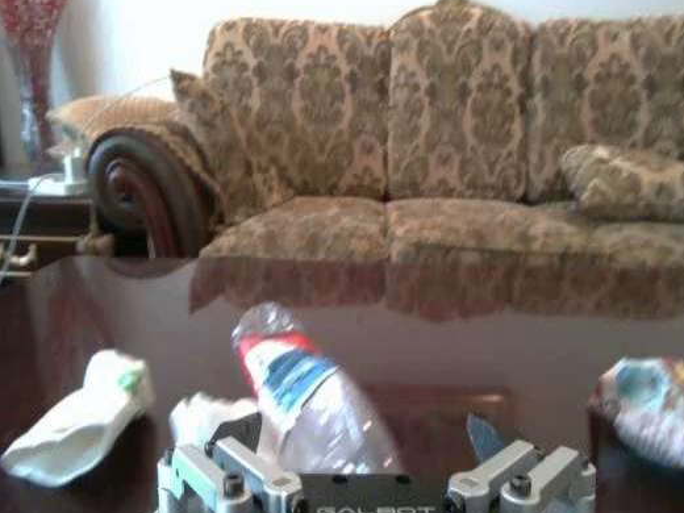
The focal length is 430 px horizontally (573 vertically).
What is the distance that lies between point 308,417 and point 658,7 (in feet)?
6.90

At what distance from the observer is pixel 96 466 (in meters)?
0.30

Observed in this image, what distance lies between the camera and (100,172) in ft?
3.72

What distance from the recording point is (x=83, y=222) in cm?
123.0

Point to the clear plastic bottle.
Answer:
[304,399]

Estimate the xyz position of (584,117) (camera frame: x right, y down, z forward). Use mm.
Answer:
(860, -368, 1538)

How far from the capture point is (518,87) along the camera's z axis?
1574 mm

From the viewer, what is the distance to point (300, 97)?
63.52 inches

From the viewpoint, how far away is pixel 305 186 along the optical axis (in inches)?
62.79

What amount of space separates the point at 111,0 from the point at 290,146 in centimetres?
102.6

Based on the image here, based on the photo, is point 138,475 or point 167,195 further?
point 167,195

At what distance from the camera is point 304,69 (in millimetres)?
1619

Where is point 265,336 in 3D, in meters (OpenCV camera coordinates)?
(-0.063, 0.049, 0.349)

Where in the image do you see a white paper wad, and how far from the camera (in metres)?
(79,417), 0.294 metres

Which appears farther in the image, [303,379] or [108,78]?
[108,78]

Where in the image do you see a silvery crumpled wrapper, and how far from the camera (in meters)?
(674, 415), 0.294 meters

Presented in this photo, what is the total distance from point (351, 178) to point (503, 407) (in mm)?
1281

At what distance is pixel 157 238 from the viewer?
115.2 centimetres

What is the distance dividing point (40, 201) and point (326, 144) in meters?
0.92

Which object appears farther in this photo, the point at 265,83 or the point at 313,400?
the point at 265,83
